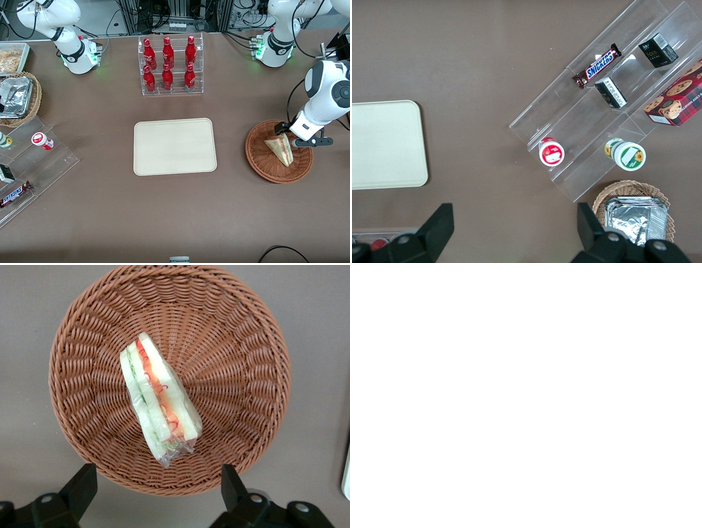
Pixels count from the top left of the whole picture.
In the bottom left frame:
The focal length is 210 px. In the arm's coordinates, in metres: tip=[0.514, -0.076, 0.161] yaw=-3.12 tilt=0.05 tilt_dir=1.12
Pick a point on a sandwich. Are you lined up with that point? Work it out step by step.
Sandwich: at (158, 396)
Where the gripper would land: (163, 449)
Gap right in the image ≈ -0.007 m
Gap up in the image ≈ 0.043 m
Image right, in the arm's axes = (cos(yaw), sin(yaw)) = (cos(-3.12), sin(-3.12)) = (-1.000, -0.022)
Image up, in the arm's axes = (-sin(yaw), cos(yaw)) = (0.022, -1.000)
Move = gap right × image right + gap up × image up = -0.007 × (-1.000, -0.022) + 0.043 × (0.022, -1.000) = (0.008, -0.043) m
New position = tip + move = (0.514, -0.076) + (0.008, -0.043) = (0.522, -0.119) m
Length of the move = √(0.008² + (-0.043)²) = 0.044 m
Lined up (within 0.02 m)? 0.044 ≥ 0.02, so no
